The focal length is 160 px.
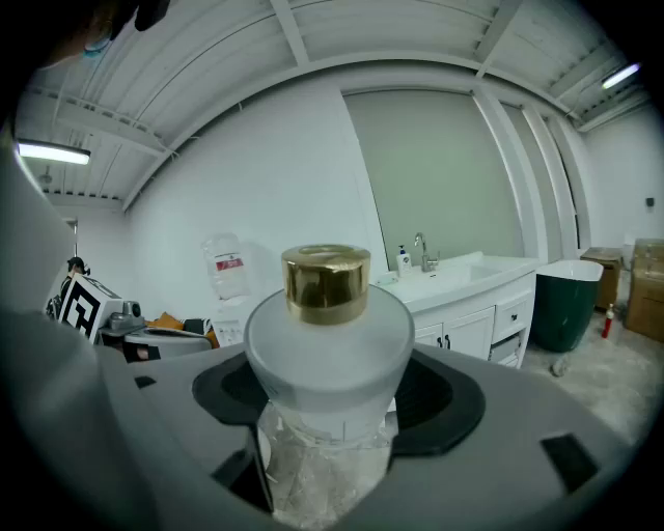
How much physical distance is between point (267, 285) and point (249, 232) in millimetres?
448

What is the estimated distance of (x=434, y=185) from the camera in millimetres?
1079

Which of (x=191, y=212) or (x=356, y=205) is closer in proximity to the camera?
(x=356, y=205)

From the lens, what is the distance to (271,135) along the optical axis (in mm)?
1070

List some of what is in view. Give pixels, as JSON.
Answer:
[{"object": "gold cap", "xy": [326, 277]}]

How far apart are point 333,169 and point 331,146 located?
20.1 centimetres

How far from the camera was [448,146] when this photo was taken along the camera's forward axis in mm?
1026

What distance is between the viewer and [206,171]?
1.182m

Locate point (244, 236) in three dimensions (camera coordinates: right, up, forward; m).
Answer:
(-0.723, 0.223, 1.168)

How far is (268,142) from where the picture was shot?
3.539ft

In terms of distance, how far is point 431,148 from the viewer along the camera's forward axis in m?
1.051

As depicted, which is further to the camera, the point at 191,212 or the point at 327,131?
the point at 191,212

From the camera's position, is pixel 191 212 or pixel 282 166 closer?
pixel 282 166

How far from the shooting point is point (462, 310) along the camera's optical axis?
1.747 ft

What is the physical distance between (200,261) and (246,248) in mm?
588

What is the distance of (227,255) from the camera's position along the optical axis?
3.170 ft

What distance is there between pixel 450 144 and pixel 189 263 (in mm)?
2784

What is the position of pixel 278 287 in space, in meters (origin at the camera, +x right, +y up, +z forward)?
(-0.420, -0.181, 1.162)
